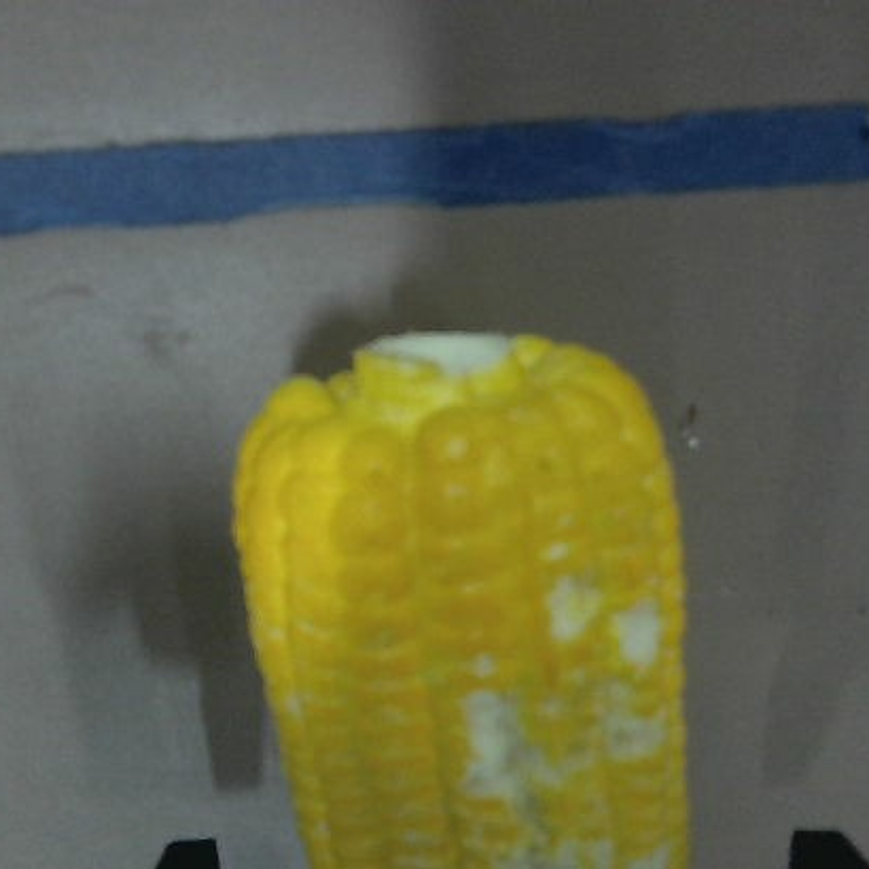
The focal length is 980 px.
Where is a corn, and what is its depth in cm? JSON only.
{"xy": [460, 520], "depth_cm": 9.8}
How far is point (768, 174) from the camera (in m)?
0.126
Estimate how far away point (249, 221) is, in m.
0.123
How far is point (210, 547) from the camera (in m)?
0.140
